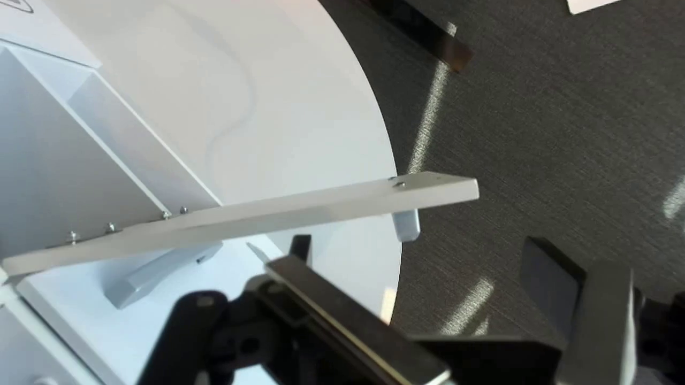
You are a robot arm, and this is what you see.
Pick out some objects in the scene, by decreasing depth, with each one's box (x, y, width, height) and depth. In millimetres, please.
1. dark wooden table leg: [363, 0, 110, 72], 1179 mm
2. white paper sheet: [0, 0, 101, 68], 423 mm

